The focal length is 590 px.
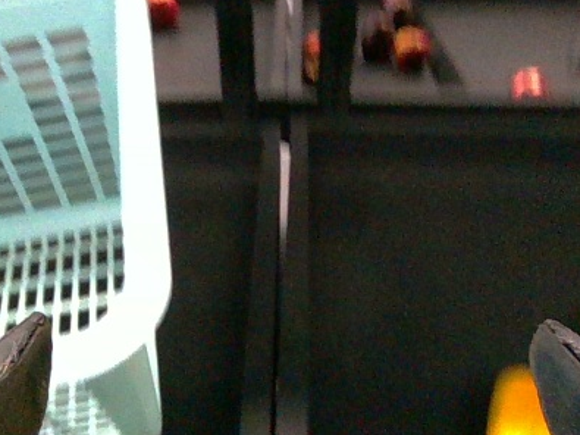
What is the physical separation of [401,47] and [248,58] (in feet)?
1.640

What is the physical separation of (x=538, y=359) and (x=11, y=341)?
8.6 cm

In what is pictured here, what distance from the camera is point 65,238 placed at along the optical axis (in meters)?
0.489

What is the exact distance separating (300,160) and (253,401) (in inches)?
15.90

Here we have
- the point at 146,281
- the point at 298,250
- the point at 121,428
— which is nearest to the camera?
the point at 146,281

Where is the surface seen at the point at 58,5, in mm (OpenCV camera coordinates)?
(-153, -140, 371)

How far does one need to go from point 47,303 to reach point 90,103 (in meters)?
0.160

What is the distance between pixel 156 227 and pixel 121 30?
0.160m

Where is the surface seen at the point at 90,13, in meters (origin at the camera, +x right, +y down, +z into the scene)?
(-0.133, -0.136, 0.378)

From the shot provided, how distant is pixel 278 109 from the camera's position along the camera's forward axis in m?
0.950

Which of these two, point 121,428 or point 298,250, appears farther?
point 298,250

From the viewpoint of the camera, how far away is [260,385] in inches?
21.17

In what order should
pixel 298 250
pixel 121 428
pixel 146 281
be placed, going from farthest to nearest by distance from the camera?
pixel 298 250 → pixel 121 428 → pixel 146 281

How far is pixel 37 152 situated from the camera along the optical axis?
1.451 feet

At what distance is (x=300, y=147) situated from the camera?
855 mm

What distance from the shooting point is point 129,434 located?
1.003 feet

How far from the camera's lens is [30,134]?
0.431 metres

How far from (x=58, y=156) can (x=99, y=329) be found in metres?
0.292

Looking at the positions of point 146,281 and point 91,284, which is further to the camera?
point 91,284

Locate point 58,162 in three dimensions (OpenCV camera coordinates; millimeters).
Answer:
(-185, -44, 453)

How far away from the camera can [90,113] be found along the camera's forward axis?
0.430 metres

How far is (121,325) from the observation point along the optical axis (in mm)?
199
